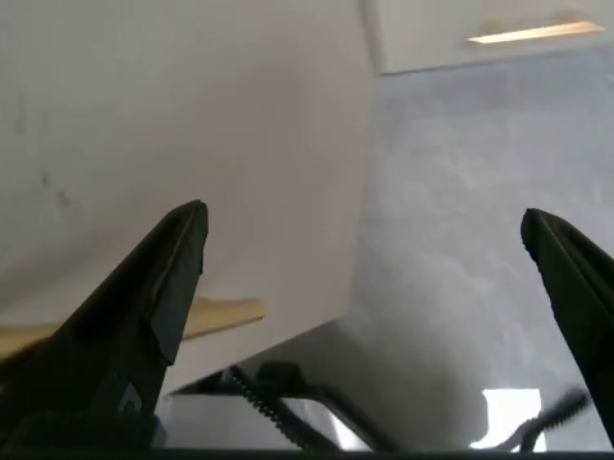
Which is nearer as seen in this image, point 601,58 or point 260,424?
point 260,424

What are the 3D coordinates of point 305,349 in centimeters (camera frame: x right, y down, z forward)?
(-0.2, 21.9, 77.5)

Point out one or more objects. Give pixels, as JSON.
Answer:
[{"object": "door", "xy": [149, 139]}]

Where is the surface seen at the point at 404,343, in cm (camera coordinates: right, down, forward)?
(17.2, 19.8, 72.4)

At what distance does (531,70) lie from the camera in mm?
719

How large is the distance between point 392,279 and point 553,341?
0.923ft

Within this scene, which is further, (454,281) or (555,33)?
(454,281)

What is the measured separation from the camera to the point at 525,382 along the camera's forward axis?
663 millimetres

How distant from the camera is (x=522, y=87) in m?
0.719

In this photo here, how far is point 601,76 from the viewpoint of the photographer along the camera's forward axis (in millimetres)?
687

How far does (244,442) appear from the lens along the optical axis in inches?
20.73

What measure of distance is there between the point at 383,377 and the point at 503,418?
206 mm

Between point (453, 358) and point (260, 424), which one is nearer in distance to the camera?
point (260, 424)

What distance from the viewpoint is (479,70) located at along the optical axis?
2.444 ft

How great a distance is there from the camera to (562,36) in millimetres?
579

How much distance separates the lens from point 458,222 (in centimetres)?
72.0

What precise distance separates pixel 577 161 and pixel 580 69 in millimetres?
168

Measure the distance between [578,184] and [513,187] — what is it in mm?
105
